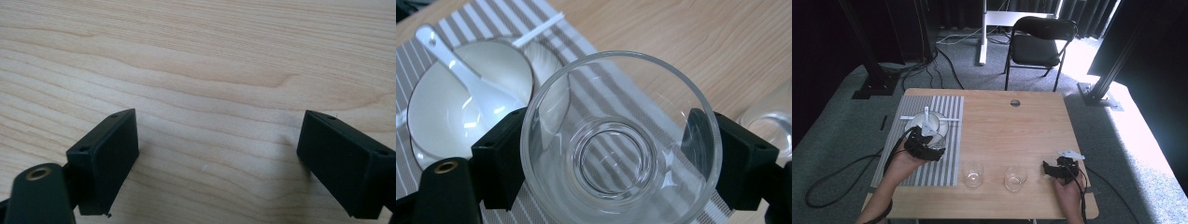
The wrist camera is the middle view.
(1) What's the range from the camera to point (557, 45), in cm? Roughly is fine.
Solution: Approx. 27 cm.
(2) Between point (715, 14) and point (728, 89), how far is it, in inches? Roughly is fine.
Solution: Approx. 4 in.
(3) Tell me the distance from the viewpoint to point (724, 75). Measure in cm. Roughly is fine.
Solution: Approx. 23 cm.
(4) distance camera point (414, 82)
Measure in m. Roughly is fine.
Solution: Approx. 0.29 m.
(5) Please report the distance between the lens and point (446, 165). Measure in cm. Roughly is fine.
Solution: Approx. 6 cm.
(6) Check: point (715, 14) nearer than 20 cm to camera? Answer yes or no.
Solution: No.
